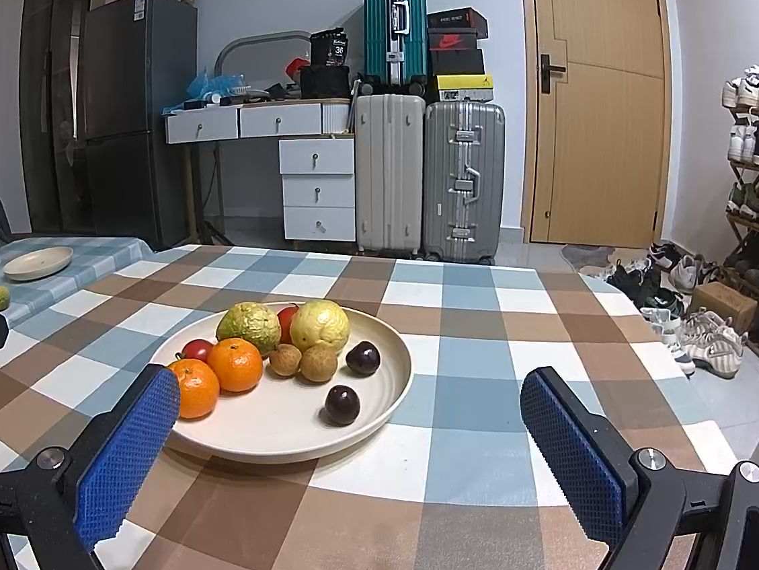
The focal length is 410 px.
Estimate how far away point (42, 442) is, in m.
0.21
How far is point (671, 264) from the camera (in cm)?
190.4
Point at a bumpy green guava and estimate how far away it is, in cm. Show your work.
Pixel: (249, 328)
Opposite edges: (223, 317), (281, 335)
Size in the image = sqrt((281 - 223)**2 + (335 - 317)**2) = 61 px
Physical size ~ 5.1 cm
Distance from the camera = focal length * physical size / size in the image = 410 * 5.1 / 61 = 34.3 cm
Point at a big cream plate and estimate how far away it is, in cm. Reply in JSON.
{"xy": [386, 390], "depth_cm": 29.6}
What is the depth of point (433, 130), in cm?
181.8
